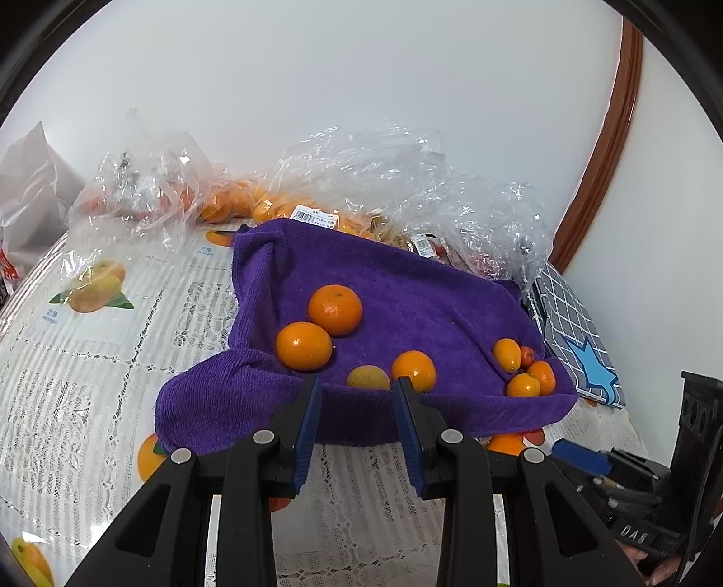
the surface at [259, 109] observed depth: 30.9 cm
measured depth of the surface at [296, 253]: 28.1 cm
camera range to the surface at [471, 103]: 36.0 cm
camera-nearest of the surface at [154, 347] and the surface at [160, 300]: the surface at [154, 347]
